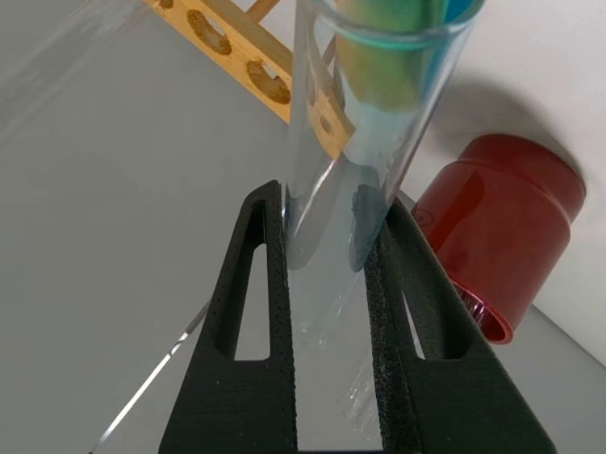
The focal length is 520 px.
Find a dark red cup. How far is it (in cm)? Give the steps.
Location: (497, 208)
Edges: (426, 190), (553, 265)
Span in the image = √((553 - 426)² + (265 - 190)²) = 147 px
Real span ≈ 7.4 cm
Distance = focal length × real span / span in the image = 520 × 7.4 / 147 = 26.2 cm
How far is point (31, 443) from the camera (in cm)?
37.0
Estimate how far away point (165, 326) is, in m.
0.395
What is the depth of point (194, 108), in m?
0.413
